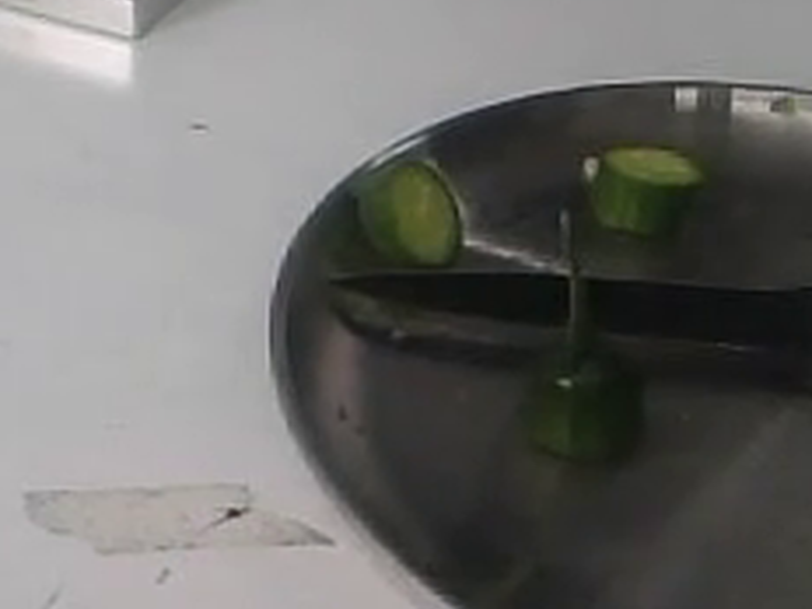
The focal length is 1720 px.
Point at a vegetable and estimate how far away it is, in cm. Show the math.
Position in the image: (638, 183)
Endpoints: (589, 192), (698, 192)
Size in the image = 698 - 589 = 109 px
Real size ≈ 2.8 cm
Depth = focal length * real size / size in the image = 1720 * 2.8 / 109 = 44.2 cm
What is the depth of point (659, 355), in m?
0.42
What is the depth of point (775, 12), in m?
0.58
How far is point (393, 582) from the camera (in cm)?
34.8
